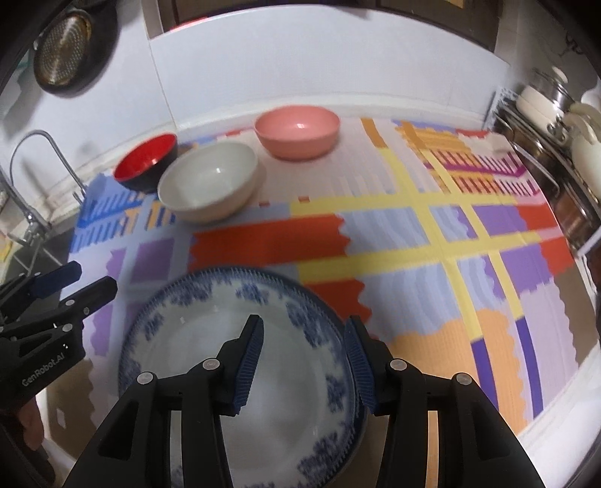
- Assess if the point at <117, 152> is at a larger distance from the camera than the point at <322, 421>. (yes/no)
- yes
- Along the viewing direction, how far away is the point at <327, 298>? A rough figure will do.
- 8 inches
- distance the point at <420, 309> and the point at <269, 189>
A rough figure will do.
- 9 inches
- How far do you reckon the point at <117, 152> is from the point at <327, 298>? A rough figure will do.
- 19 inches
